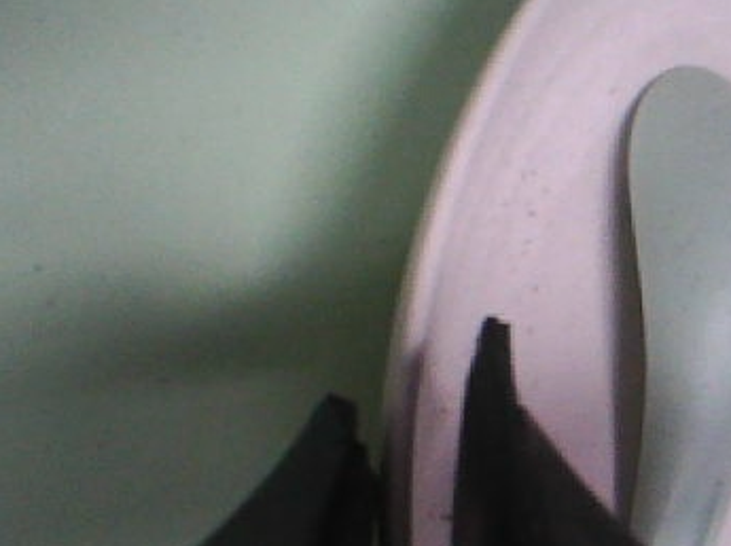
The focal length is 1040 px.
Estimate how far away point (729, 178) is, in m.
0.175
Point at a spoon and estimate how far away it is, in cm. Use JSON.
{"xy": [717, 187], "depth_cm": 17.4}
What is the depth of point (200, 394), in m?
0.142
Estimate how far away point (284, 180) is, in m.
0.150
